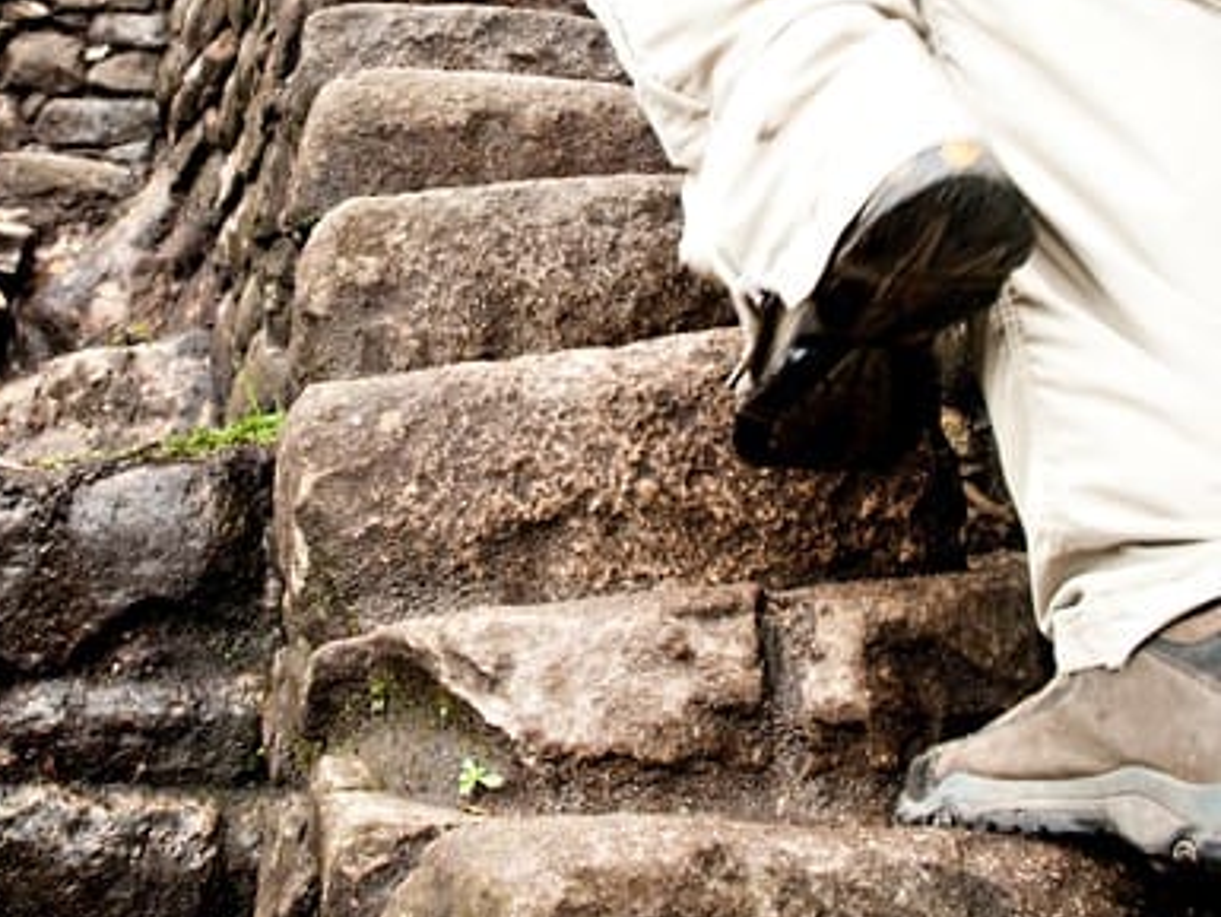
Find how much deeper the stone block at pixel (569, 487) is than the hiking boot at pixel (880, 315) in this image. (Unit: centimeters)
30
Please tell me the depth of the stone step at pixel (667, 696) as seen from the camera. (Unit: centimeters)
127
Would you say point (578, 106) or point (1146, 410) is farther from the camera?
point (578, 106)
Looking at this photo, what's the depth of point (359, 537)? (Unit: centimeters)
143
I want to know how far point (340, 582) is from the camera. (Unit: centimeters)
142
